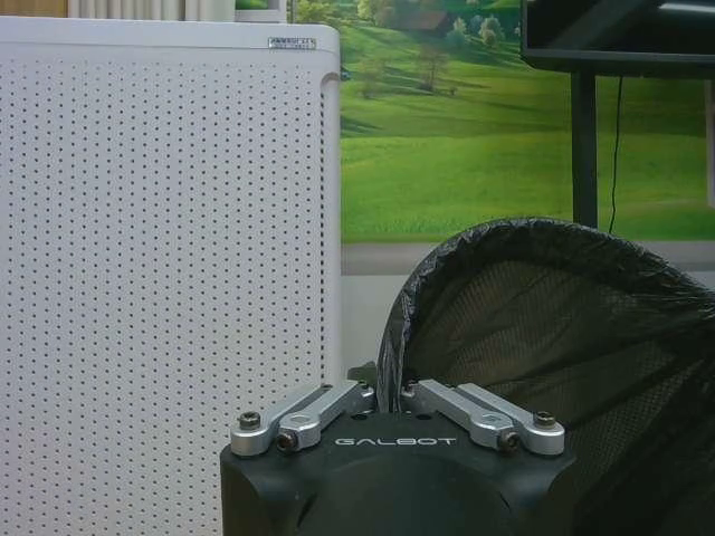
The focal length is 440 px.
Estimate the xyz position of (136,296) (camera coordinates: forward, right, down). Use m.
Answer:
(0.634, -0.321, 0.032)

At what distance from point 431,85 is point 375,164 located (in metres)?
0.269

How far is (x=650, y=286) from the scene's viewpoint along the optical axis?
25.9 centimetres

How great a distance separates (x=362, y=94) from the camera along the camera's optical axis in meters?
1.189

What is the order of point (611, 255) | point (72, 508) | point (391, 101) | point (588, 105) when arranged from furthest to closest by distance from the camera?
point (391, 101) → point (588, 105) → point (72, 508) → point (611, 255)

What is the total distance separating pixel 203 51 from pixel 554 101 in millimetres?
969

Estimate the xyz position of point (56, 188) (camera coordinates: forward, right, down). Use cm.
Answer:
(63.2, -43.7, -12.5)

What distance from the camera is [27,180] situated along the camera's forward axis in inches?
24.81

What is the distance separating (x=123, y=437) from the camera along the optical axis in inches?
24.78

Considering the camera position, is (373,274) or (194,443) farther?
(373,274)

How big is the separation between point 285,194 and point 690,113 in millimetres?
1236

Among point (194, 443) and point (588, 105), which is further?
point (588, 105)

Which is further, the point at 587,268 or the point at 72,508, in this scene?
the point at 72,508

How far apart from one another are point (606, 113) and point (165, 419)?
1306mm

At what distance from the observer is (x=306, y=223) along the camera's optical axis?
0.650 meters

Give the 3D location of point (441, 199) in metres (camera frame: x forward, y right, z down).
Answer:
(1.193, 0.226, -0.204)

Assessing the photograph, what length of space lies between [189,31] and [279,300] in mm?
419

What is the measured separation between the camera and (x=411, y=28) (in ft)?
3.929

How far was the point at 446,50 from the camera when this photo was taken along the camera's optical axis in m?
1.200

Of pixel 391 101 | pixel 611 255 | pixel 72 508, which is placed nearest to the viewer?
pixel 611 255

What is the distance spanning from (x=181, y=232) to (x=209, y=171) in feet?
0.324

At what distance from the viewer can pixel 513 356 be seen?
27.4cm

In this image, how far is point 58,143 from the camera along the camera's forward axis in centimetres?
63.3
